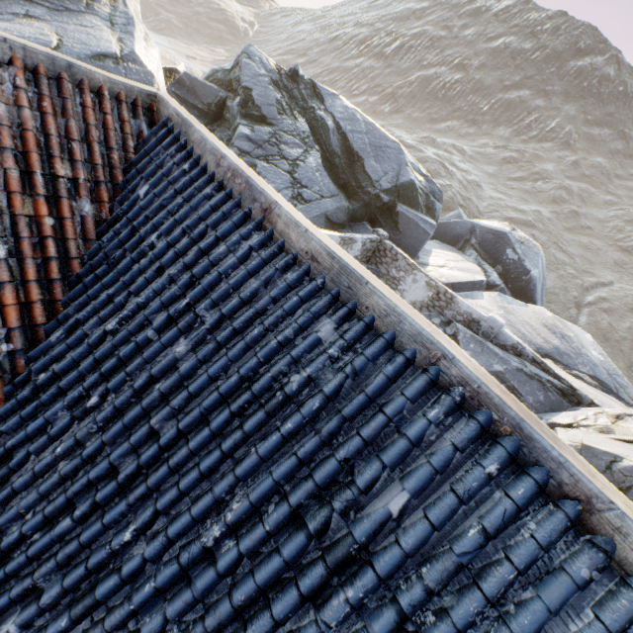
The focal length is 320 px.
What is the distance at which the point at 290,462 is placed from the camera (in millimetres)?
2055

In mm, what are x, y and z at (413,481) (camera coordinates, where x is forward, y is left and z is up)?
(1814, -559, -944)

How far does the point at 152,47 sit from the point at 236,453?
64.2ft

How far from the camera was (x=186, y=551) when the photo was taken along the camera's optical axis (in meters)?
2.05

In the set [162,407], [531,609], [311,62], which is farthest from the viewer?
[311,62]

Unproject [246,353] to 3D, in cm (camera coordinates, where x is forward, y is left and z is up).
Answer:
(249, 55, -29)

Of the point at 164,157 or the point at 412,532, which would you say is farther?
the point at 164,157

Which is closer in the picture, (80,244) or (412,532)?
(412,532)

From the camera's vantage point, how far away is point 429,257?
18.3 metres

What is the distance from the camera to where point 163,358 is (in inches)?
106

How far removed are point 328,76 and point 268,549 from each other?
305 feet

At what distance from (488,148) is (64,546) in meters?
74.2

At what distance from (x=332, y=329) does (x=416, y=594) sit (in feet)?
5.15

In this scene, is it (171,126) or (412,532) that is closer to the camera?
(412,532)

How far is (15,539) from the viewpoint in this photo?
237cm

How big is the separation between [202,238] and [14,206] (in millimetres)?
1844

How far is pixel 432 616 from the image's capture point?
1633 mm

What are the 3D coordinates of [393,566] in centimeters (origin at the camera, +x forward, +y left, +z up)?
(172, -42, -135)

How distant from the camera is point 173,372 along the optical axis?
8.63ft

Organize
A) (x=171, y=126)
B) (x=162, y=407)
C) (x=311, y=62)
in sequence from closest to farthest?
(x=162, y=407), (x=171, y=126), (x=311, y=62)

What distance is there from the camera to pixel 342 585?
1775 millimetres

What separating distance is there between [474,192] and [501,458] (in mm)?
48962

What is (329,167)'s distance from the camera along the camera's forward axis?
56.0 feet
